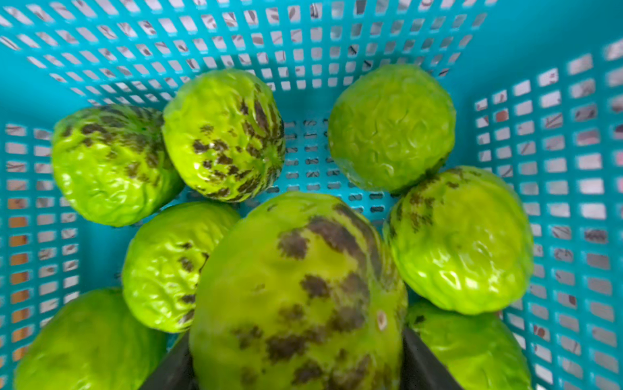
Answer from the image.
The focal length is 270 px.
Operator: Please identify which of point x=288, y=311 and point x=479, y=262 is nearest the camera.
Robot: Point x=288, y=311
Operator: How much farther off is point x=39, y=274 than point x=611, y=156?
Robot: 51 millimetres
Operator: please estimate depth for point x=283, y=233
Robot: 71 millimetres
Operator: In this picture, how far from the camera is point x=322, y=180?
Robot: 204 millimetres
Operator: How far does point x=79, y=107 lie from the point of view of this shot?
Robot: 184 millimetres
